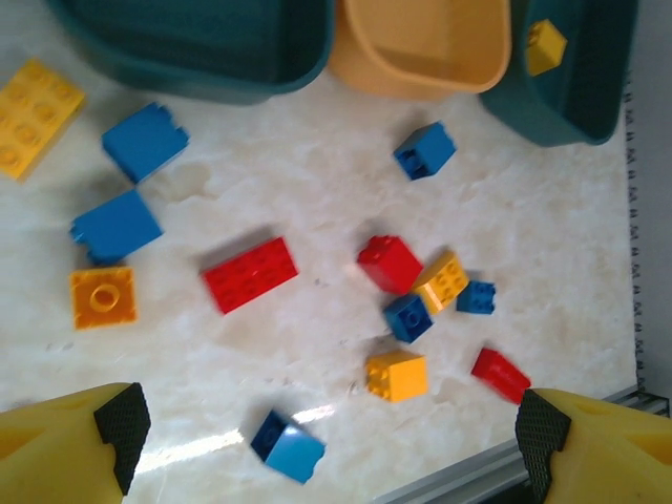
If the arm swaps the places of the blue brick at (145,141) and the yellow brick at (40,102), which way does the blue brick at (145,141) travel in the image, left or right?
Left.
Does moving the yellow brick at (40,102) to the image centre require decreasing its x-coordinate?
No.
